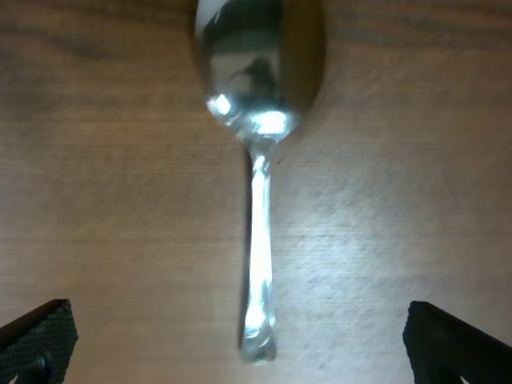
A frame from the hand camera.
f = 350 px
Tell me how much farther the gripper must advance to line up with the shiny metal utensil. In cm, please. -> Around 5.4 centimeters forward.
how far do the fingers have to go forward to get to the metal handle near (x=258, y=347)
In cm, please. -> That'd be 5.9 centimeters.
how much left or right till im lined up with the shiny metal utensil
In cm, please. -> Probably 0.7 centimeters to the right.
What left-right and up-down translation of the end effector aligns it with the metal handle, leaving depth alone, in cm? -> Just 1.2 centimeters to the right and 7.9 centimeters down.
